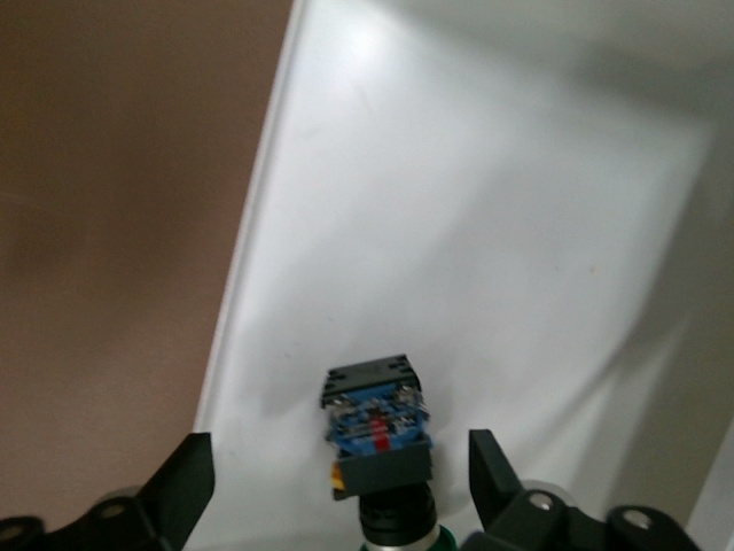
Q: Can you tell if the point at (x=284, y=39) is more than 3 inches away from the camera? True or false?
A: True
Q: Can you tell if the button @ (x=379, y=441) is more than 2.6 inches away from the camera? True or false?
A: True
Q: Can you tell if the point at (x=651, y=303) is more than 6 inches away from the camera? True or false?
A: True
